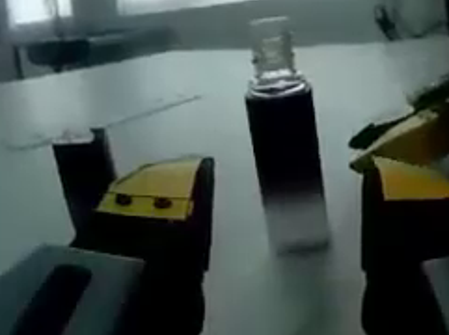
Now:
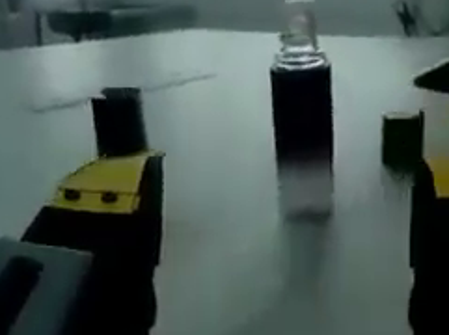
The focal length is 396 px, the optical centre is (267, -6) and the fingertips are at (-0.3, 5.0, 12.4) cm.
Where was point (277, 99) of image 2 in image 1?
[255, 130]
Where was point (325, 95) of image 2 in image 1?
[308, 121]
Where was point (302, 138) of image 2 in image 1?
[286, 170]
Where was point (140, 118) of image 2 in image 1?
[109, 157]
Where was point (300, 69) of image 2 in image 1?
[278, 96]
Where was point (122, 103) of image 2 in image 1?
[84, 147]
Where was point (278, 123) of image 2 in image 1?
[258, 155]
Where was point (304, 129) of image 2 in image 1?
[287, 160]
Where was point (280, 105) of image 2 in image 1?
[258, 136]
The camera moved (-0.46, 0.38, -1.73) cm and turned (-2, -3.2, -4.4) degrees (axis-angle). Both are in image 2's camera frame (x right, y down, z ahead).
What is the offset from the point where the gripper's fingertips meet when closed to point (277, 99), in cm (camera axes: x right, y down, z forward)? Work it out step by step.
Same point in image 1: (255, 130)
Lens distortion: too large to triangulate
Estimated depth: about 19.2 cm
Right of the camera: about 0.5 cm
Down from the camera: about 5.3 cm
Offset = (right, down, depth) - fingertips = (0.5, 5.3, 19.2) - (-0.3, 5.0, 12.4) = (0.8, 0.3, 6.8) cm
Would the fingertips close on that exact spot? no
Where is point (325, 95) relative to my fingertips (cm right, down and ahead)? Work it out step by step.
Same point in image 1: (308, 121)
Lens distortion: too large to triangulate
Estimated depth: about 19.2 cm
Right of the camera: about 2.9 cm
Down from the camera: about 5.1 cm
Offset = (right, down, depth) - fingertips = (2.9, 5.1, 19.2) - (-0.3, 5.0, 12.4) = (3.2, 0.1, 6.8) cm
Would the fingertips close on that exact spot? no
